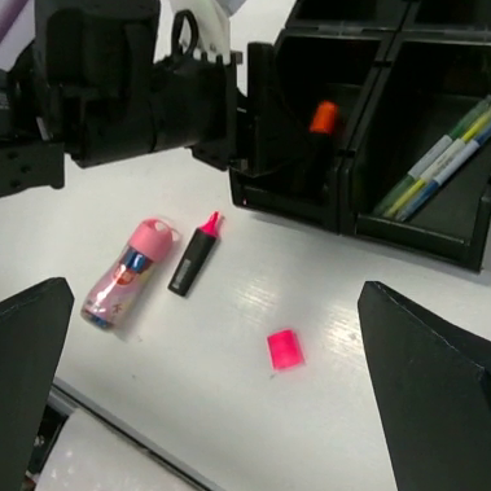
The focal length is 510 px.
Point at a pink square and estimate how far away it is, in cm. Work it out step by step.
Location: (285, 349)
Opposite edges: (280, 332), (289, 368)
Span in pixels = √((289 − 280)² + (368 − 332)²) = 37 px
Physical span ≈ 3.2 cm
Depth = focal length × physical span / span in pixels = 510 × 3.2 / 37 = 44.1 cm
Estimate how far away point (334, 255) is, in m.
0.480
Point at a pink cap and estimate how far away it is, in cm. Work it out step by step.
Location: (152, 239)
Opposite edges: (138, 228), (170, 249)
Span in pixels = √((170 − 138)² + (249 − 228)²) = 38 px
Physical span ≈ 4.2 cm
Depth = focal length × physical span / span in pixels = 510 × 4.2 / 38 = 56.4 cm
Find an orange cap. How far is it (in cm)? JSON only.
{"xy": [325, 118], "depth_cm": 50.0}
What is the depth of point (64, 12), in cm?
26.6
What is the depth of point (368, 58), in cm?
47.8
